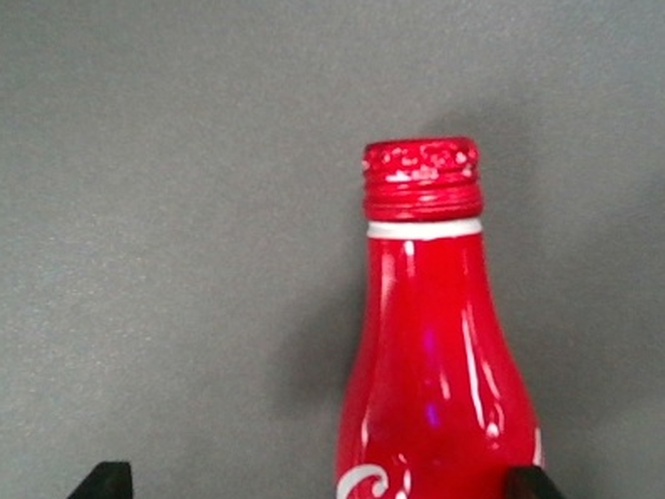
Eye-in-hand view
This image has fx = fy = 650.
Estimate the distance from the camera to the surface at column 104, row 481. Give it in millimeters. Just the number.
129
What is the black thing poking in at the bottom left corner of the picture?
It is the tip of one of the gripper's fingers.
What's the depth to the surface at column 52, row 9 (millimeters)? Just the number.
185
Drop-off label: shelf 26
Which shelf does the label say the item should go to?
Shelf 26
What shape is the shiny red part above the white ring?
A short cylinder
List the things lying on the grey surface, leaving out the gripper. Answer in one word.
Bottle
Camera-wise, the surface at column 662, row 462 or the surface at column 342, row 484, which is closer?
surface at column 342, row 484
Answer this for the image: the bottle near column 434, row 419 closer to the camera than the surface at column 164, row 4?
Yes.
